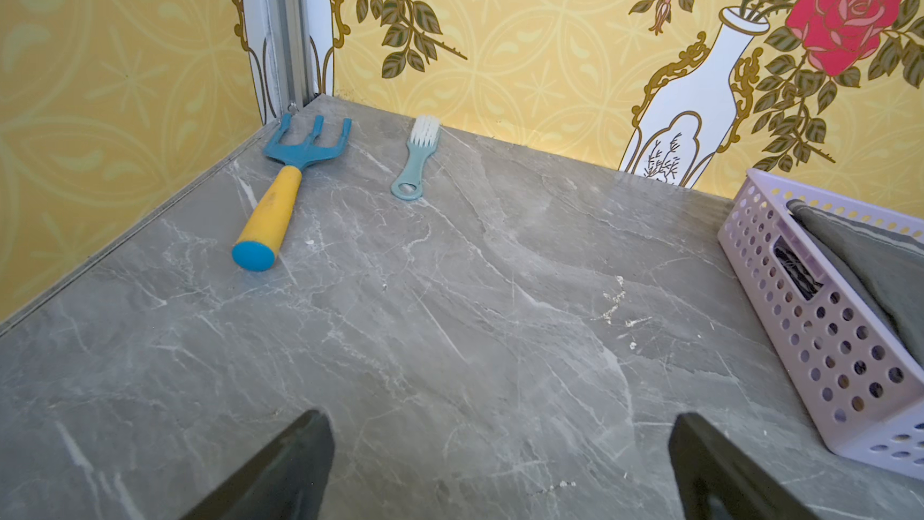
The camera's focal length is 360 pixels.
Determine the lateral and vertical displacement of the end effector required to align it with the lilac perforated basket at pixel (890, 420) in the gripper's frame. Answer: Aligning the claw with the lilac perforated basket at pixel (890, 420) in the gripper's own frame takes 23.0 centimetres right and 9.9 centimetres down.
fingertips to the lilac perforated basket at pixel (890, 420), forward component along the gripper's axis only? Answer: The axial distance from the jaws to the lilac perforated basket at pixel (890, 420) is 7.6 centimetres.
